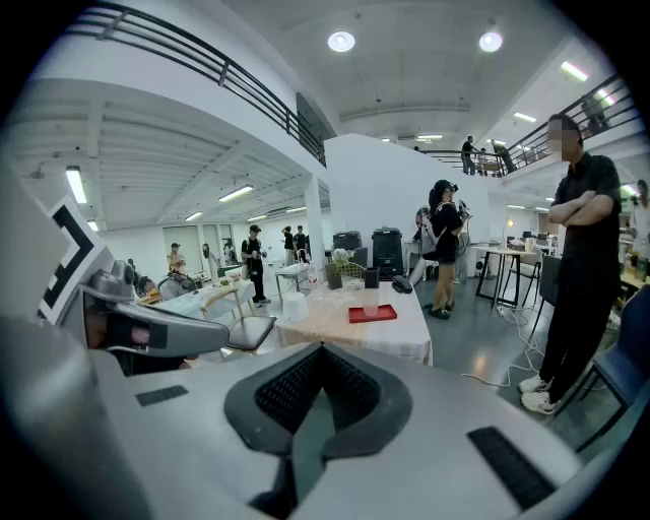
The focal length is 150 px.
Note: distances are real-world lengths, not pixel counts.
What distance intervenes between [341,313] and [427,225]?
1420 mm

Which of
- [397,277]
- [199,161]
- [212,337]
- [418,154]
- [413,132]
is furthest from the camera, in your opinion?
[413,132]

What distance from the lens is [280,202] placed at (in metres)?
4.651

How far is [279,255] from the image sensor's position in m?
5.106

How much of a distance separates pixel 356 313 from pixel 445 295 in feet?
5.101

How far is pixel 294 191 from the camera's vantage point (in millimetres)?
4147

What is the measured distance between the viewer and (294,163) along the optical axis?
229.4cm

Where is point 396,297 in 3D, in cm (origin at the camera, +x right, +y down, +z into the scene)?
(37.5, 17.0, 75.7)

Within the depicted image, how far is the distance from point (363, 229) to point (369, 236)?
21.3 cm

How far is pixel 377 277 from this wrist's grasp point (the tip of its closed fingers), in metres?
0.846

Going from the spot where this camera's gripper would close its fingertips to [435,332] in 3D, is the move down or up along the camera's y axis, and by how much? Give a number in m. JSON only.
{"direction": "down", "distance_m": 0.645}

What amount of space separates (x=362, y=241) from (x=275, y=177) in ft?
8.125

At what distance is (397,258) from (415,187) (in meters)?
1.757

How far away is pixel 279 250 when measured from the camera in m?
5.090

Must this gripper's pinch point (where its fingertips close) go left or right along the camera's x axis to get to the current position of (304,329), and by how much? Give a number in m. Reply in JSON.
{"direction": "left", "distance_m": 0.076}

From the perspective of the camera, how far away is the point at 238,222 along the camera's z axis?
4876 millimetres

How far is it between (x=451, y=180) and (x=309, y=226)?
11.411ft

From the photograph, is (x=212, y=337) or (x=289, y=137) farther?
(x=289, y=137)

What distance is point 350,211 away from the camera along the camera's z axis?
134.55 inches

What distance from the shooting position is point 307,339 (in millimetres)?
557

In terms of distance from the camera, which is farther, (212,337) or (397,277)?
(397,277)

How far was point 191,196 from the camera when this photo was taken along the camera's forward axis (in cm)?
278.8

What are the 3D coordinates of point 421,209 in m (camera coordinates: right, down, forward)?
(2.151, -1.229, 2.980)

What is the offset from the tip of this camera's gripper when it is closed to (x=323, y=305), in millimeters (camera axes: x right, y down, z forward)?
(-3, 156, 670)

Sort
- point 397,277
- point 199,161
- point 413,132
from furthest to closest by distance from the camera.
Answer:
1. point 413,132
2. point 199,161
3. point 397,277

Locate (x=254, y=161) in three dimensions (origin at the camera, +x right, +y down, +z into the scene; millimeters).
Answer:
(-1270, -1842, 2299)

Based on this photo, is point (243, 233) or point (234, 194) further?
point (243, 233)
